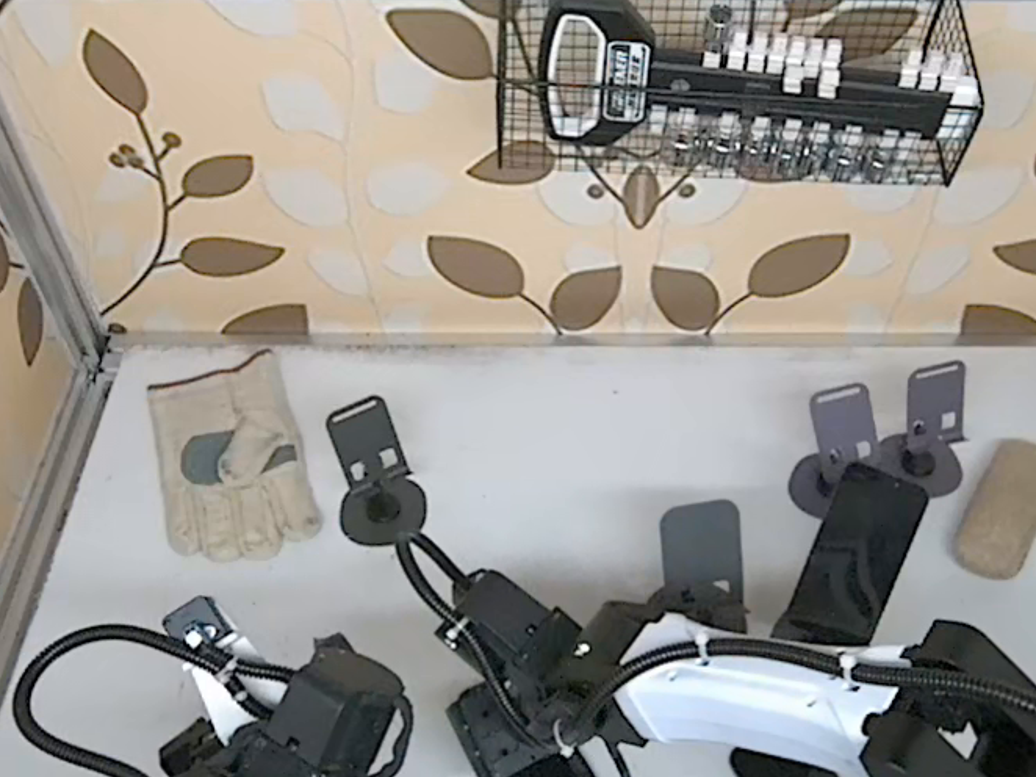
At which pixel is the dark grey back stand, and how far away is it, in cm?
(384, 503), 109.7 cm
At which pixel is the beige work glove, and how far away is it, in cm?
(227, 444), 112.7 cm
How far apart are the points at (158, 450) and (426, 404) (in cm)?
27.4
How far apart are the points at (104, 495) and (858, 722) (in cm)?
81.6
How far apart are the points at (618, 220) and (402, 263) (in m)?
0.230
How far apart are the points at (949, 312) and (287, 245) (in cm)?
70.0
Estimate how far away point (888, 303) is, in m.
1.231
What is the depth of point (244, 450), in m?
1.118
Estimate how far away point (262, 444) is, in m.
1.124
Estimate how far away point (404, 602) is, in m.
0.751
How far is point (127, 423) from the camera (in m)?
1.178
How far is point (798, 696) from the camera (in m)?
0.586
